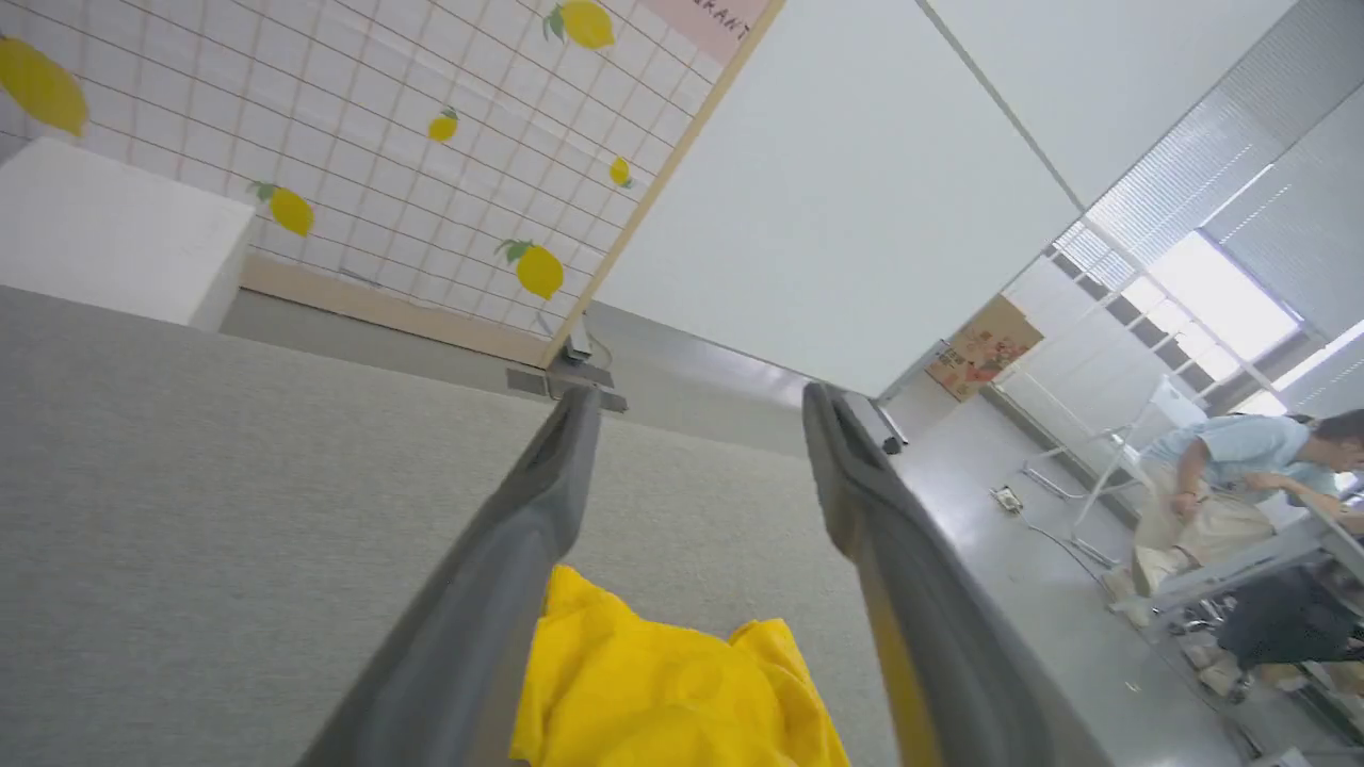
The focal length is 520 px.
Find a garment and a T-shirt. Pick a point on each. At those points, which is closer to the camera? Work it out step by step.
Garment: at (721, 694), depth: about 29.1 cm
T-shirt: at (1252, 443), depth: about 172.6 cm
Comparison: 29.1 < 172.6
Answer: garment
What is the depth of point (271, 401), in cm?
28.1
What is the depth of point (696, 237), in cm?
110.6
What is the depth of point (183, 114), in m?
0.57
